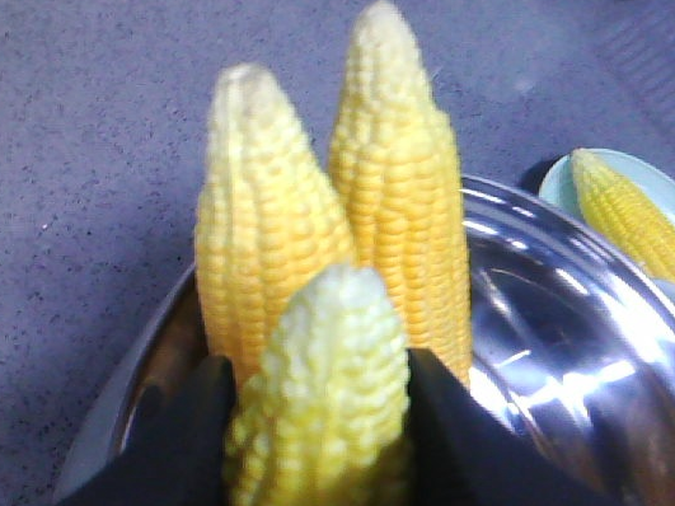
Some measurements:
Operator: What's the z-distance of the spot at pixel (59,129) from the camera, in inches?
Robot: 13.0 inches.
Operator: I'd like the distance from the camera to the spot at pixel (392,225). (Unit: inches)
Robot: 7.2 inches.
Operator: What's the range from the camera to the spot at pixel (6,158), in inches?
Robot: 12.2 inches.
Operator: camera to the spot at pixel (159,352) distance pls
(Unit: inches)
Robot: 6.6 inches.
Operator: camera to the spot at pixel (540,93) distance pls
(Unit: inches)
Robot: 21.7 inches.
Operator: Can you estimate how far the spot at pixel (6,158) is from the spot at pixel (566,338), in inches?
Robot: 11.0 inches.
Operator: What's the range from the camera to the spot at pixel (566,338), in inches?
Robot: 10.8 inches.
